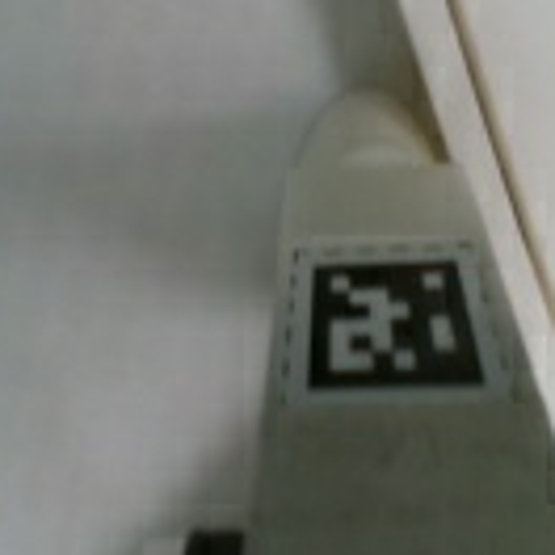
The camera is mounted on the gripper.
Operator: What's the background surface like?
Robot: Plain, light grey, with soft shadows
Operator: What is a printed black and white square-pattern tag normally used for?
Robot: It lets a camera identify something and track its position and orientation.
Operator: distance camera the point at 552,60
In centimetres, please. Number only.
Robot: 11.4
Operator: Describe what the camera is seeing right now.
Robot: A pale, tapered part with a black and white square marker on it extends up from the bottom of the frame and ends in a rounded tip. Behind it is a plain light grey surface, with a light-coloured edge or strip running diagonally at the right. The image is blurry and low resolution.
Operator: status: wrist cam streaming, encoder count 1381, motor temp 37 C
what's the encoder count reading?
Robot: 1381
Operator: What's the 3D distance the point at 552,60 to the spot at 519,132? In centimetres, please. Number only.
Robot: 0.9
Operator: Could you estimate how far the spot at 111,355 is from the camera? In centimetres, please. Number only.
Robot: 15.6
